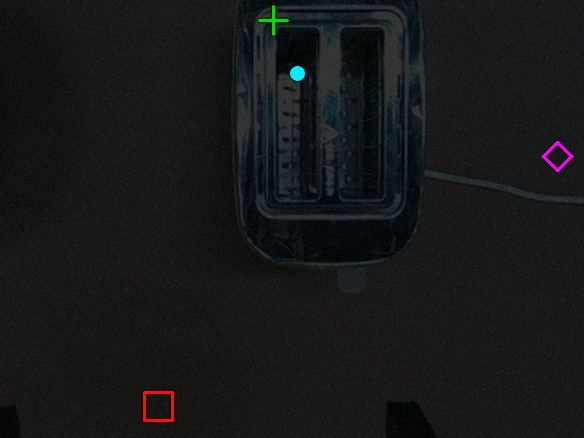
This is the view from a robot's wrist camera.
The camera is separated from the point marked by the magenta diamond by 0.704 metres.
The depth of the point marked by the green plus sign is 0.493 metres.
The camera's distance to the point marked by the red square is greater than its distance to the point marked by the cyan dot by 0.109 metres.
